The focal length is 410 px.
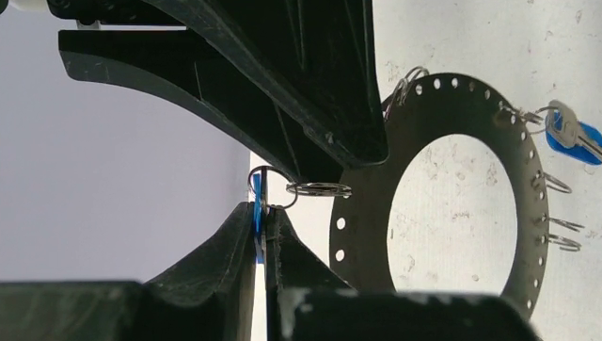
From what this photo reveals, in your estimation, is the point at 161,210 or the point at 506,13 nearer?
the point at 506,13

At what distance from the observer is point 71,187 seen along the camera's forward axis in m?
0.635

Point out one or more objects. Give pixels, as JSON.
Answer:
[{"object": "split ring", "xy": [318, 187]}, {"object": "keyring", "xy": [455, 100]}]

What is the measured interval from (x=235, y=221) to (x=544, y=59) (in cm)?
34.9

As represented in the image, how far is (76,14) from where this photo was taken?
0.476 feet

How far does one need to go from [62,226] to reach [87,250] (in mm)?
57

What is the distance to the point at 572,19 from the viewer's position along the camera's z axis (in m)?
0.343

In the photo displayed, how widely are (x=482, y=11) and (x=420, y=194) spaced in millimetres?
195

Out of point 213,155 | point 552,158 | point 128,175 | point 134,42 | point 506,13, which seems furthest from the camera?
point 213,155

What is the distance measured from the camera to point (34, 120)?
0.600 metres

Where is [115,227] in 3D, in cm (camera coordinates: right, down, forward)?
(-31.8, 9.8, 67.9)

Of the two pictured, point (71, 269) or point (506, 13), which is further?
point (71, 269)

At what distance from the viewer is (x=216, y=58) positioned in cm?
16.0

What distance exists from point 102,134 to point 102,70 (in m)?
0.569

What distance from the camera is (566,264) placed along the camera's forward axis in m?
0.342

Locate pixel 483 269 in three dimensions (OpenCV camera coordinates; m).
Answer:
(0.174, 0.095, 0.399)

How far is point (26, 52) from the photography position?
0.590 m

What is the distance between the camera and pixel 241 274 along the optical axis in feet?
0.294
